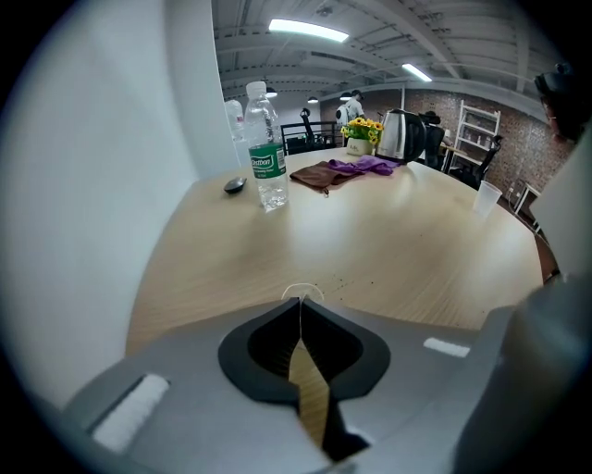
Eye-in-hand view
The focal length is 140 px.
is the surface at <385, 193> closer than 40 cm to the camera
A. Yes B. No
A
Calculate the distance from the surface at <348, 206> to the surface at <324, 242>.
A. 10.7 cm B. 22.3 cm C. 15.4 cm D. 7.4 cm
A
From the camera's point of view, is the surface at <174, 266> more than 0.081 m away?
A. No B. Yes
B
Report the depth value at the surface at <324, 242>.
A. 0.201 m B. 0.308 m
A
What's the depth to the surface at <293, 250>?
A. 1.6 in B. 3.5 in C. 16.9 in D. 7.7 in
D
